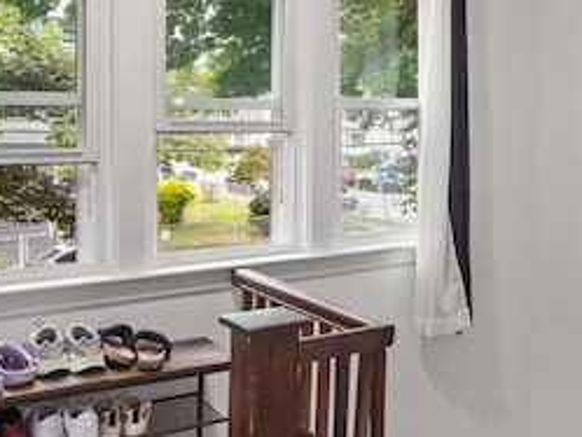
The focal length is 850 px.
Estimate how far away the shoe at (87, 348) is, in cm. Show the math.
Edges: (79, 323), (87, 372)
Physical size parallel to the image plane ≈ 15.4 cm
Apparent size = √((87 − 79)² + (372 − 323)²) = 50 px
Depth = focal length × physical size ÷ apparent size = 850 × 15.4 ÷ 50 = 261.8 cm
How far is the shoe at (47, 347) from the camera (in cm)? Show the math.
Edges: (40, 325), (52, 376)
Physical size parallel to the image plane ≈ 16.1 cm
Apparent size = √((52 − 40)² + (376 − 325)²) = 52 px
Depth = focal length × physical size ÷ apparent size = 850 × 16.1 ÷ 52 = 263.2 cm
